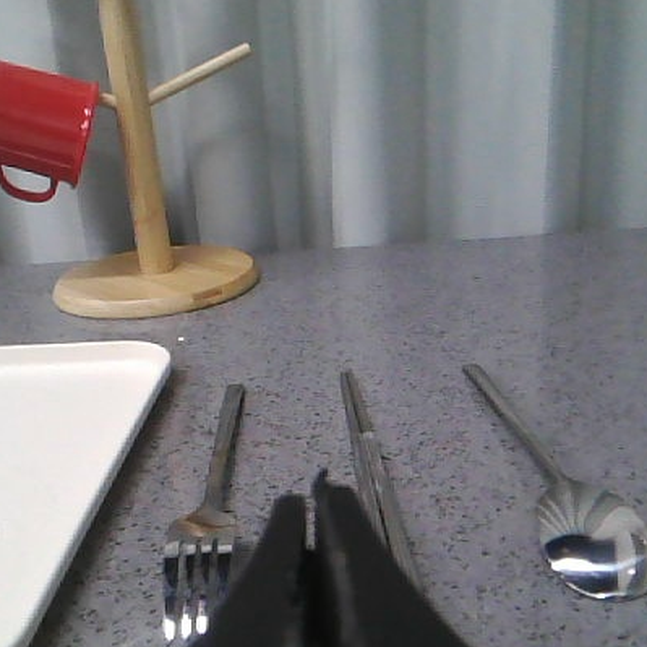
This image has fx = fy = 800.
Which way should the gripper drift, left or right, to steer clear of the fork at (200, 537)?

Right.

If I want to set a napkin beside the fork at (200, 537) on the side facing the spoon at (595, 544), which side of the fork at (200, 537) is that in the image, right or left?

Right.

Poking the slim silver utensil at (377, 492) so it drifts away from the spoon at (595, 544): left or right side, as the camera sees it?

Right.

